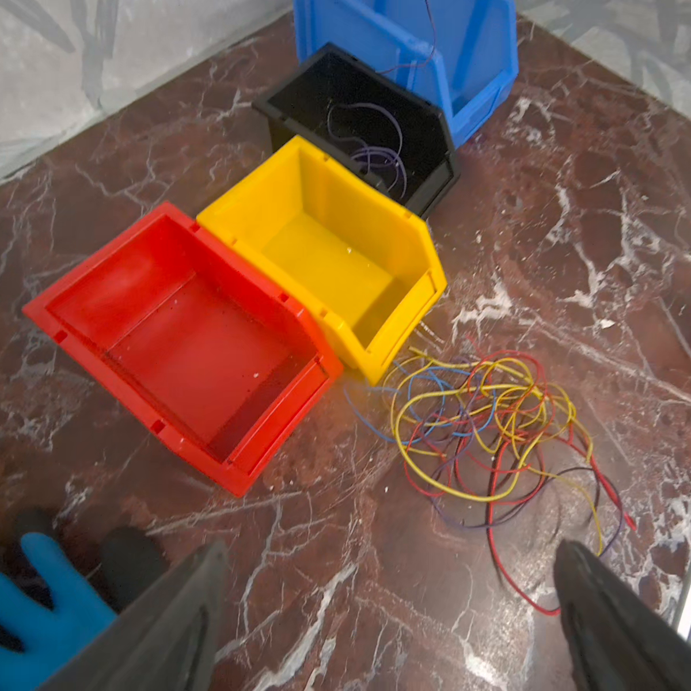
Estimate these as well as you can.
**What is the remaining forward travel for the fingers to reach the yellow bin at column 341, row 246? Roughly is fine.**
13 inches.

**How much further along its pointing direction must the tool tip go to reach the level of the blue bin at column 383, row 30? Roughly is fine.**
16 inches.

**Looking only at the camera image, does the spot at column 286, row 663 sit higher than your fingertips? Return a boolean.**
False.

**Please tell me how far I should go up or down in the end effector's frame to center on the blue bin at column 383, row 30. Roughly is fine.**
Up by 7 inches.

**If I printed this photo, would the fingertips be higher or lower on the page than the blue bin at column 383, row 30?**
Lower.

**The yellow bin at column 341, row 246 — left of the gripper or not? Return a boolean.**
True

